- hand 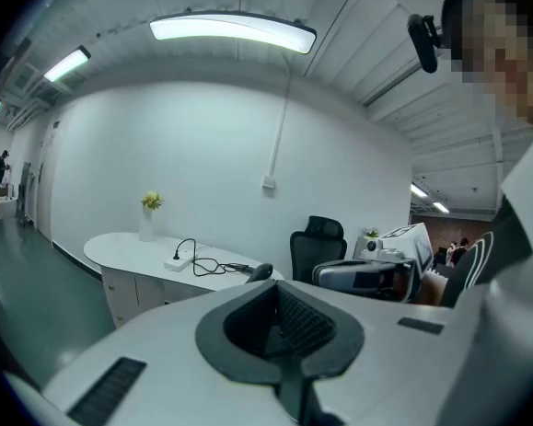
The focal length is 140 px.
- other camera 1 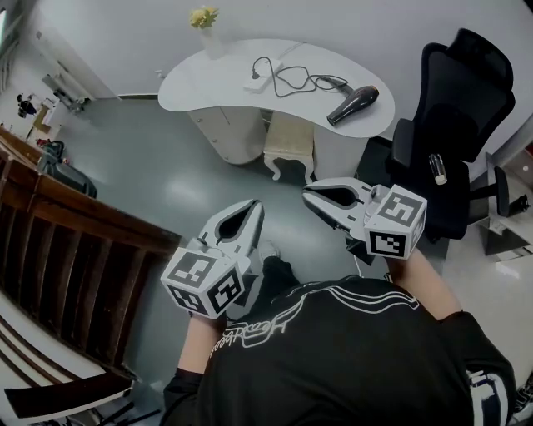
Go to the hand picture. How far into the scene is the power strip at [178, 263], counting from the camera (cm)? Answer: 60.4
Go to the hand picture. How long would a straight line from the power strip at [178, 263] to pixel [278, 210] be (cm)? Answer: 75.6
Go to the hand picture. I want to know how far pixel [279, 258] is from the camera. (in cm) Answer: 108.0
